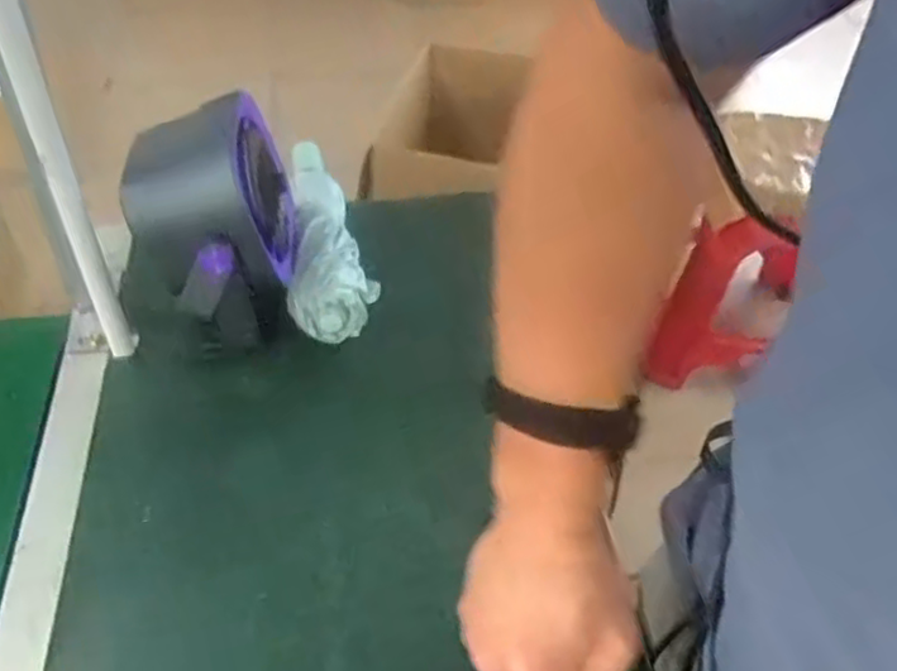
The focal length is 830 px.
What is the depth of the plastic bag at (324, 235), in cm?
82.2
